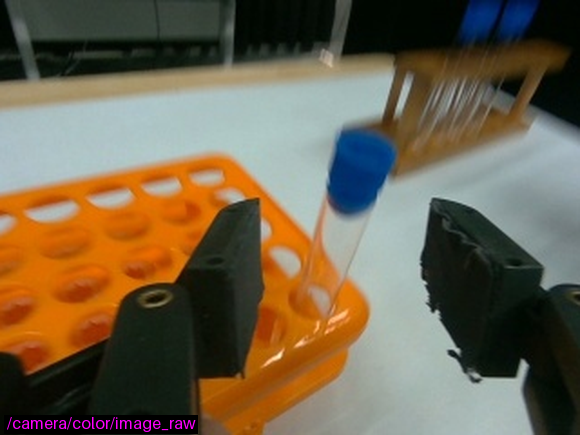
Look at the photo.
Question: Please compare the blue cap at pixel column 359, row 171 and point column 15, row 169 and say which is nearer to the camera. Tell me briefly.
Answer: The blue cap at pixel column 359, row 171, it seems.

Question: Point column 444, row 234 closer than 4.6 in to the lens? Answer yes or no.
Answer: Yes

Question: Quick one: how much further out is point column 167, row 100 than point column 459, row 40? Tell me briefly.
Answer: Just about 2.9 in.

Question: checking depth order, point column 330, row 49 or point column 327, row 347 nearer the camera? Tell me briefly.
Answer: It's point column 327, row 347.

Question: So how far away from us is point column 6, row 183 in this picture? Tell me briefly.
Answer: 9.7 in from the camera.

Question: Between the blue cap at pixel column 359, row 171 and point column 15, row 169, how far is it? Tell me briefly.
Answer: Looks like 9.8 in.

